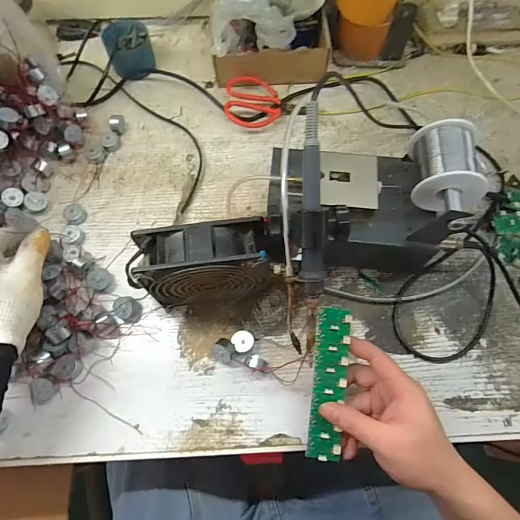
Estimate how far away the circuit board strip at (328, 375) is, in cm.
35.1
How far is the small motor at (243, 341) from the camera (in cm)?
40.8
